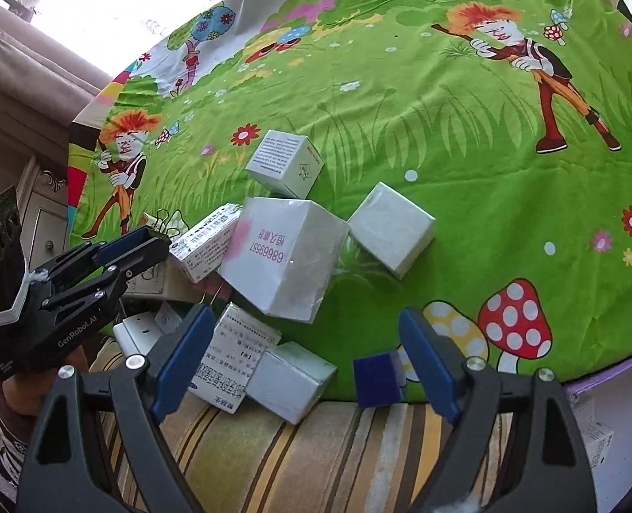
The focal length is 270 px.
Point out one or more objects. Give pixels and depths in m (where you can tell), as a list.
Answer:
- dark blue block (376,382): 0.126 m
- small white box (290,379): 0.146 m
- striped cushion (303,466): 0.123 m
- white container (613,422)

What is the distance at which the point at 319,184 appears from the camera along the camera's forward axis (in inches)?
8.74

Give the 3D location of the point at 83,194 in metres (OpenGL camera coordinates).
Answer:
(-0.397, 0.095, -0.332)

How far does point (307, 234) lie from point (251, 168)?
0.307 ft

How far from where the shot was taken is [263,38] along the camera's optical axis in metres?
0.338

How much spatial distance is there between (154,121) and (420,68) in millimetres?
448

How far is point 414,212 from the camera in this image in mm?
152

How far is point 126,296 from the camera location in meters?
0.224

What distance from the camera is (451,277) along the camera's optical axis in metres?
0.166

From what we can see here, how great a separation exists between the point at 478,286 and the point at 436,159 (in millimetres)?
100

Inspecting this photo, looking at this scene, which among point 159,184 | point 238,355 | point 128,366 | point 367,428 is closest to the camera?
point 128,366

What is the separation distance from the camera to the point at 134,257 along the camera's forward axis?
0.538 ft

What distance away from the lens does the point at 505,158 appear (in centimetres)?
16.3

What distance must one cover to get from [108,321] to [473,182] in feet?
0.857

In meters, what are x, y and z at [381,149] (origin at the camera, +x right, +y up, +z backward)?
(0.054, 0.086, -0.205)

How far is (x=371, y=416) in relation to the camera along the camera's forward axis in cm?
14.9

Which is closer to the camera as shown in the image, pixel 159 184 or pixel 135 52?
pixel 159 184

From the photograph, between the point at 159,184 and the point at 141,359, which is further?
the point at 159,184
